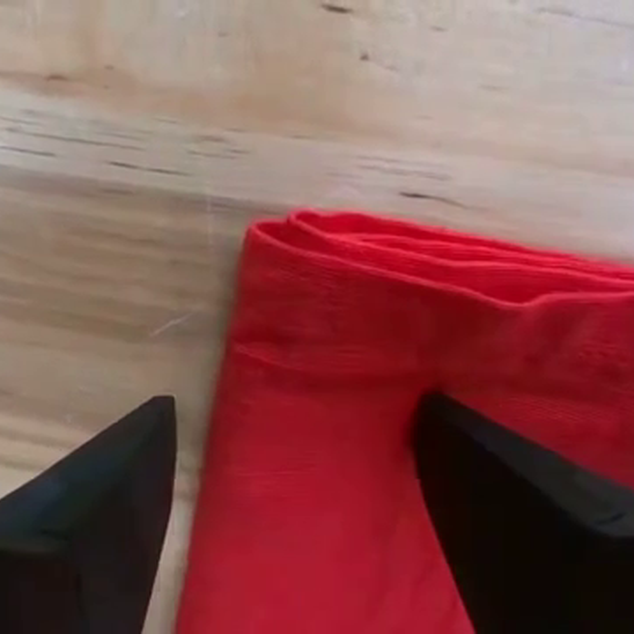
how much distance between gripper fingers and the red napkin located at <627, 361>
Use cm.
5.6

